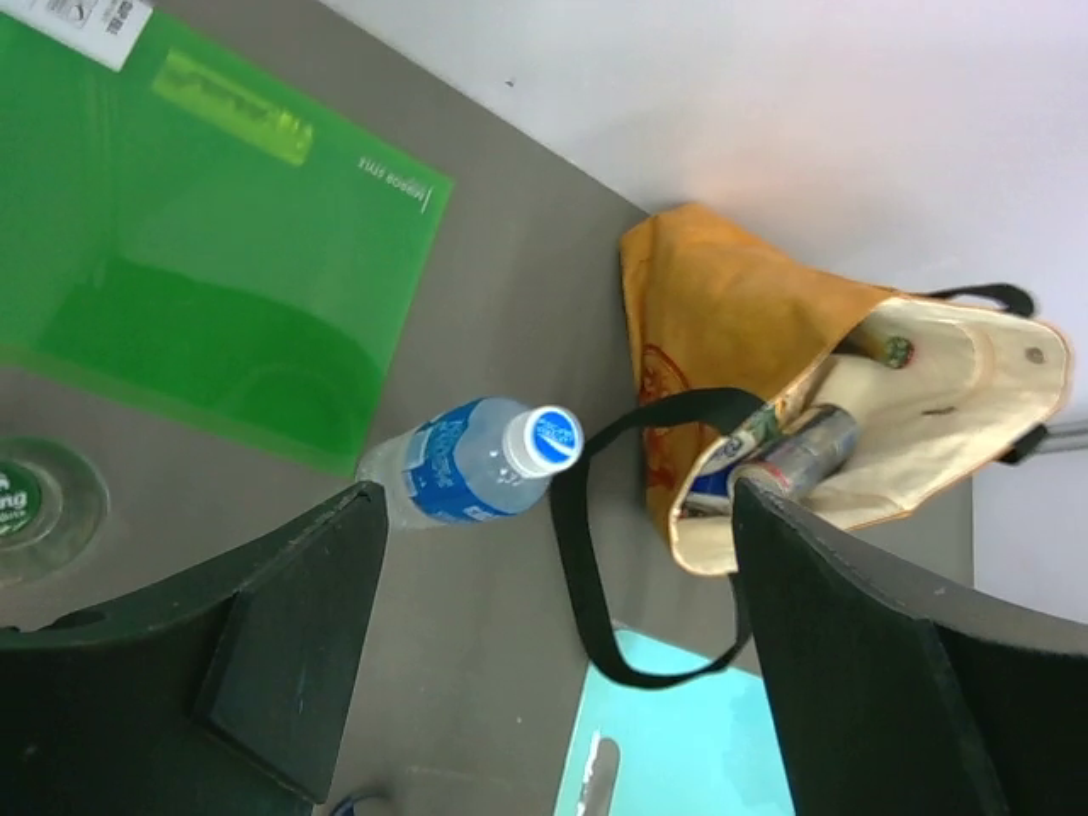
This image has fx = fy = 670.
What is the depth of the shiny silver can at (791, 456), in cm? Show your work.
Physical span ≈ 4.5 cm
Edge pixels: (779, 441), (815, 486)
Span in pixels = √((815 − 779)² + (486 − 441)²) = 58 px
Distance from the camera = focal length × physical span ÷ span in pixels = 670 × 4.5 ÷ 58 = 52.0 cm
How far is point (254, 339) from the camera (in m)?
0.435
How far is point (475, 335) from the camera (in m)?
0.529
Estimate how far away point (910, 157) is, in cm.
53.5
